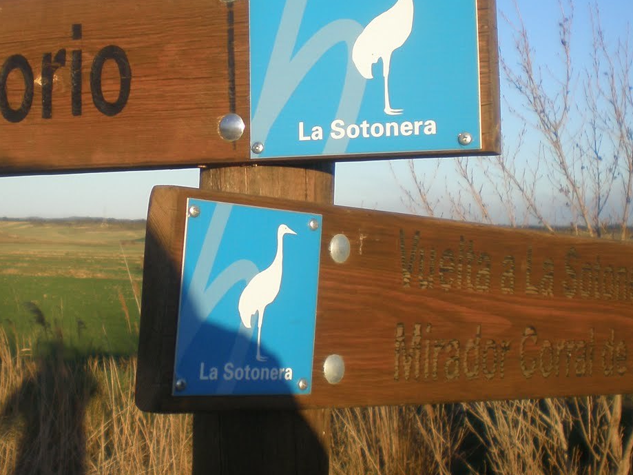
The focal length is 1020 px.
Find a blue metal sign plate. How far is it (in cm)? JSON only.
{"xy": [366, 49], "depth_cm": 82.6}
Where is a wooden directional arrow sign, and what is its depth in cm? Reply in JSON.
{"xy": [414, 310], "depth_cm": 79.8}
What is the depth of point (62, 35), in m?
0.93
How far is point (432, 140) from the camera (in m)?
0.81
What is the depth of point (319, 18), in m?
0.85
